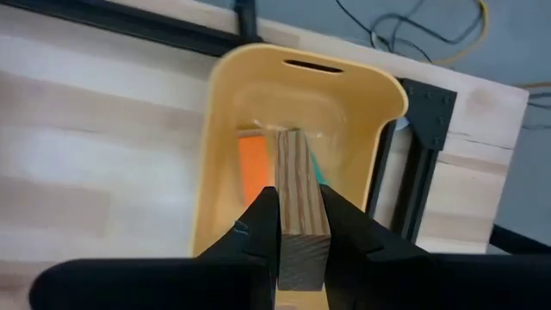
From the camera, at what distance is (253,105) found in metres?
0.259

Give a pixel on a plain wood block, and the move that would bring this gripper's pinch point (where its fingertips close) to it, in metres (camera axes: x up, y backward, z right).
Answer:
[296,202], offset (0.003, 0.021, -0.004)

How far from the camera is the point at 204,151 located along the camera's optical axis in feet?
0.615

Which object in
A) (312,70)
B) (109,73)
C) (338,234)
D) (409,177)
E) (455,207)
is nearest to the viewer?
(338,234)

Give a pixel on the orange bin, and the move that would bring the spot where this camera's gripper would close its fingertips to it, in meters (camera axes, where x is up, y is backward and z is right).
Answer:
(378, 95), offset (0.064, -0.109, 0.070)

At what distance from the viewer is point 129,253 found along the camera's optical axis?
26.0 cm

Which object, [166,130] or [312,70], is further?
[166,130]

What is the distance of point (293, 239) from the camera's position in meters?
0.076

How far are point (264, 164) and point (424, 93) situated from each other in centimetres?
16.8

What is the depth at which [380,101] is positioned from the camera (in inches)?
8.69

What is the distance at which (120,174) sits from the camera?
0.820 feet

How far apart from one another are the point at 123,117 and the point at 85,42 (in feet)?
0.221

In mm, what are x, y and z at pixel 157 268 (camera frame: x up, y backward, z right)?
(-14, -34, -14)

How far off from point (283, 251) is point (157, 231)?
8.72 inches

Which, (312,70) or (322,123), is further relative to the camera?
(322,123)

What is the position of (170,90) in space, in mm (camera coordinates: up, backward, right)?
(56, -248, -92)

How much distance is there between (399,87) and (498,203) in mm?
240

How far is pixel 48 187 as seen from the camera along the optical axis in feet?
0.791

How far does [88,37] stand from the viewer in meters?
0.232
